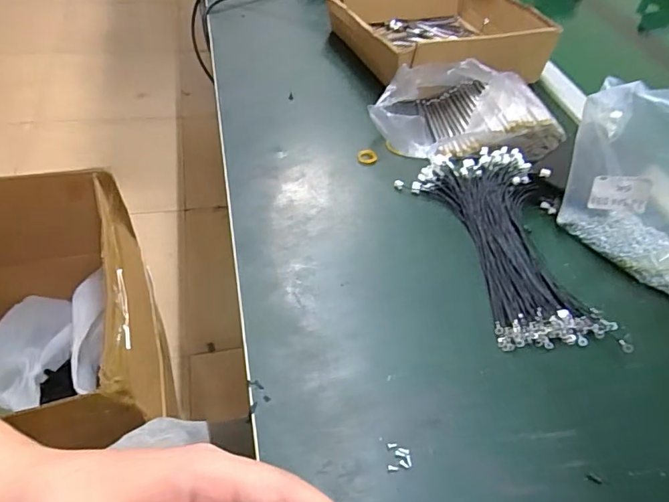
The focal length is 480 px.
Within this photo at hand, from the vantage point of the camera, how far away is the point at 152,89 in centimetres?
176.9

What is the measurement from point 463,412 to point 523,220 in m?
0.196

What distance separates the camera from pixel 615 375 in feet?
1.080

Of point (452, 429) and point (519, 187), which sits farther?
point (519, 187)

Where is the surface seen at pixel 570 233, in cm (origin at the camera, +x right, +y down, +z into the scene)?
(20.6, -1.5, 42.0)

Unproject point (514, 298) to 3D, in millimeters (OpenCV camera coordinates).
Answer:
(134, 36, 360)

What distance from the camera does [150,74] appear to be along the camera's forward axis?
182.9 centimetres

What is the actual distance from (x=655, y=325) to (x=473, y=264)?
142 millimetres

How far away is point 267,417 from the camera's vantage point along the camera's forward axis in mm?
294

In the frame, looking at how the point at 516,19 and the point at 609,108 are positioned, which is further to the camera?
the point at 516,19

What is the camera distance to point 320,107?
1.712ft

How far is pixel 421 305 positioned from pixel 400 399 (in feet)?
0.246

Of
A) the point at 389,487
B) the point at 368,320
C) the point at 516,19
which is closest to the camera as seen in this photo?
the point at 389,487

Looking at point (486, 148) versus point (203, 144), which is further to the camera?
point (203, 144)

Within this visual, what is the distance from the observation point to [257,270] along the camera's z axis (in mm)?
370

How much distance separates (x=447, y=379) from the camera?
0.320m

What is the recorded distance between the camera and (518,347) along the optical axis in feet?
1.115

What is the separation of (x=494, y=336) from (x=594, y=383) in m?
0.070

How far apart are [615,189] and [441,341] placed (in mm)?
188

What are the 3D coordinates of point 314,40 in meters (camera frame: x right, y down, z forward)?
(-0.026, -0.274, 0.626)

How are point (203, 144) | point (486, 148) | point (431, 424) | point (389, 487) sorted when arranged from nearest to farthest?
point (389, 487)
point (431, 424)
point (486, 148)
point (203, 144)

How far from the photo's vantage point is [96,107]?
168.8cm

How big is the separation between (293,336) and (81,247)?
2.237 feet
